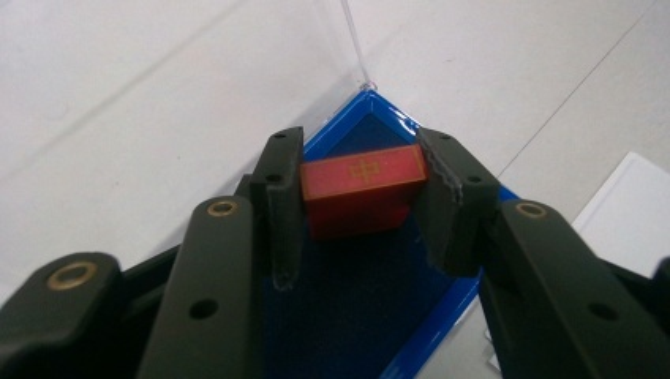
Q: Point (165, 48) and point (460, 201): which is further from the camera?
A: point (165, 48)
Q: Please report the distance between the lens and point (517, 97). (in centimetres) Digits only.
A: 15.9
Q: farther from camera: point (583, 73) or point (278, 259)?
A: point (583, 73)
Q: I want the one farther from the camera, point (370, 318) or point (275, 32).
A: point (275, 32)
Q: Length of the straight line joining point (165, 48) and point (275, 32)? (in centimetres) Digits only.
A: 5.8
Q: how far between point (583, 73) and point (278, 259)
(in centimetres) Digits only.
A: 17.0
